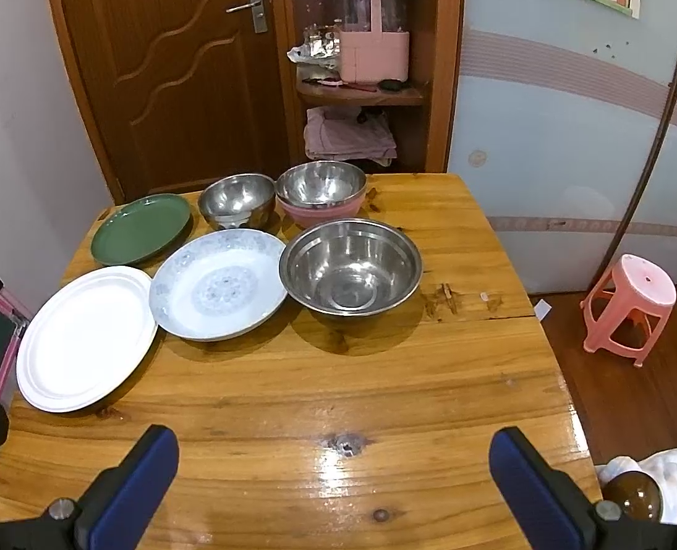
how much farther the green plate seen at (x=141, y=228) is than the pale blue patterned plate seen at (x=219, y=285): 10.1 centimeters
foreground pick, the pink stool seen at (x=628, y=302) vs the pink bowl seen at (x=320, y=216): the pink bowl
real distance the green plate seen at (x=141, y=228) to pixel (x=323, y=16): 105.8 centimeters
estimated 3D distance, the pink stool seen at (x=628, y=302) to the small steel bowl seen at (x=237, y=201): 117.4 centimeters
nearest to cam (the large white plate seen at (x=87, y=339)|the wooden table seen at (x=306, y=518)): the wooden table
pixel (x=628, y=194) vs the wide steel bowl seen at (x=350, y=266) closest: the wide steel bowl seen at (x=350, y=266)
